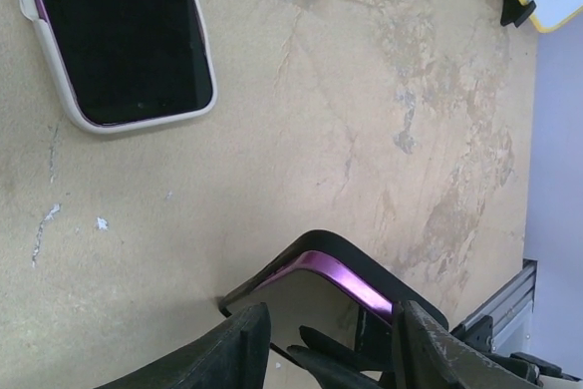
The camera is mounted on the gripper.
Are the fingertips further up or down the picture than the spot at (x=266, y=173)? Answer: The fingertips are further down in the picture.
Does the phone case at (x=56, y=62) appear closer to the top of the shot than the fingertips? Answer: Yes.
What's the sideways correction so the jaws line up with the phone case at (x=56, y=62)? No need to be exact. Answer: Approximately 5 in left.
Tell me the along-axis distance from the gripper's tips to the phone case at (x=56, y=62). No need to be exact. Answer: 4 in in the pointing direction.
